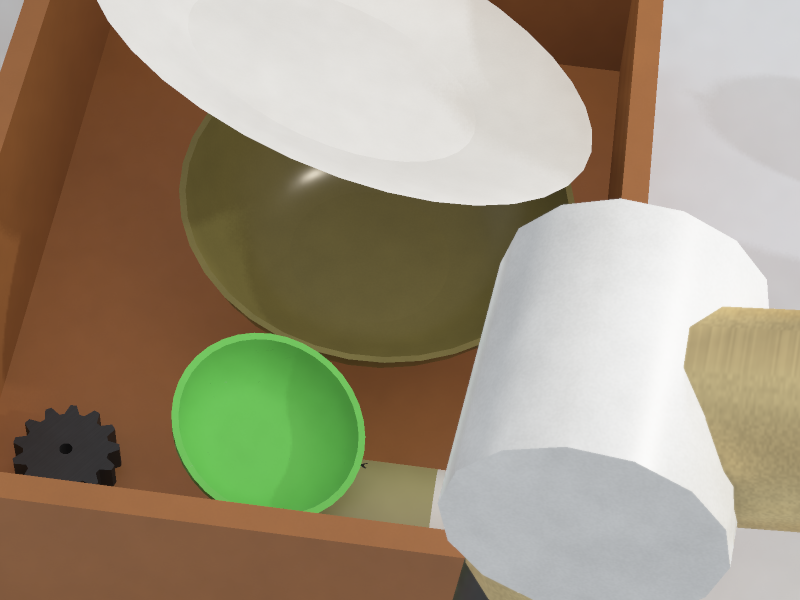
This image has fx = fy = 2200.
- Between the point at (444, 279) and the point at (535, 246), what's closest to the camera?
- The point at (535, 246)
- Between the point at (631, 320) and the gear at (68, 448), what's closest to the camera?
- The point at (631, 320)
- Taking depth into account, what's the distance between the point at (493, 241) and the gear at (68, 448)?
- 22.6 cm
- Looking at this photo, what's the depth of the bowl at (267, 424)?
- 95.1 cm
